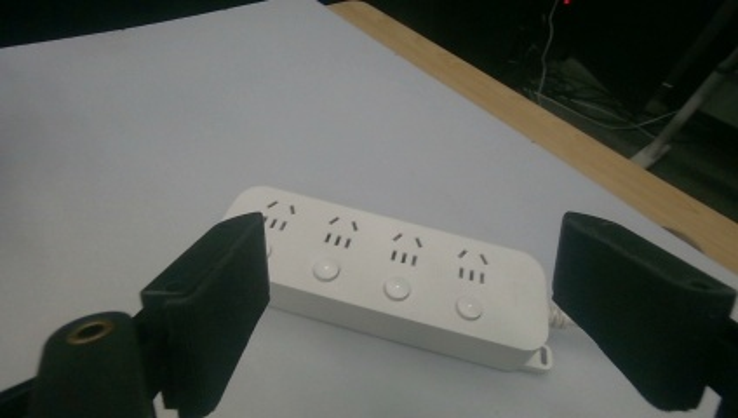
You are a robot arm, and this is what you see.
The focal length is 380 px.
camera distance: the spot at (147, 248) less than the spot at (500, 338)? No.
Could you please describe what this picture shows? The picture shows a white power strip lying on a pale surface with a wooden edge, between two dark gripper fingers, with cables visible in the dim background.
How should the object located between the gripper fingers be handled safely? It should be gripped firmly by its casing, without pulling on its cord or inserting anything conductive into its sockets.
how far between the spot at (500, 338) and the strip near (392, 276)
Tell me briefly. ~0.068 m
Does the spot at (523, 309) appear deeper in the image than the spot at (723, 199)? No.
